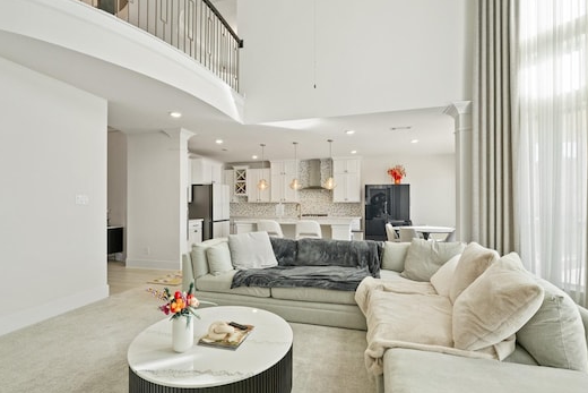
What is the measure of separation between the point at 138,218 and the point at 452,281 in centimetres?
527

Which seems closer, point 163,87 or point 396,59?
point 163,87

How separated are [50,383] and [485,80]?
5271 mm

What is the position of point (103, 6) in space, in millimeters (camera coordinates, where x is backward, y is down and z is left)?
(-3068, -1954, 1968)

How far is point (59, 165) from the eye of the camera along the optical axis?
130 inches

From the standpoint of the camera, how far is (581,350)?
1449mm

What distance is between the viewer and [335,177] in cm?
791

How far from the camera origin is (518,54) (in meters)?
3.69

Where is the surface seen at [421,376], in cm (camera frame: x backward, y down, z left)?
(-133, 80, -56)

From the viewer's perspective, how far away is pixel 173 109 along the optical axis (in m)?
4.24

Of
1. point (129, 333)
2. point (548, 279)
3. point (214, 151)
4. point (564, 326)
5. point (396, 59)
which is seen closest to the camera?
point (564, 326)

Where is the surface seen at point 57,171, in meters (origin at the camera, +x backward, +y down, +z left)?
(-3.29, -0.28, 2.67)

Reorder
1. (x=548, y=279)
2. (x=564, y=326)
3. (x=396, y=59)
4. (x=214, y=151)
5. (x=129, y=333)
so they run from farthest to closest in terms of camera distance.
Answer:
(x=214, y=151) > (x=396, y=59) > (x=548, y=279) > (x=129, y=333) > (x=564, y=326)

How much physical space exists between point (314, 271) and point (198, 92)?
2.60 meters

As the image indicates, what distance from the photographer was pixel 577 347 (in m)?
1.45

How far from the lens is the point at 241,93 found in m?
4.97

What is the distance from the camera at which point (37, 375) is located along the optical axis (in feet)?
6.62

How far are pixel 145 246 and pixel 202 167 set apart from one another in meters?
2.46

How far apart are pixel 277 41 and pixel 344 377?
4.67 meters

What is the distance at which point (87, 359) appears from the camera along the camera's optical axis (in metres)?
2.23

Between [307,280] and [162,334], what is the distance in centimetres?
154

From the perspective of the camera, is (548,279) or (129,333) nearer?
(129,333)

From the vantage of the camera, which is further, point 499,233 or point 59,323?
point 499,233
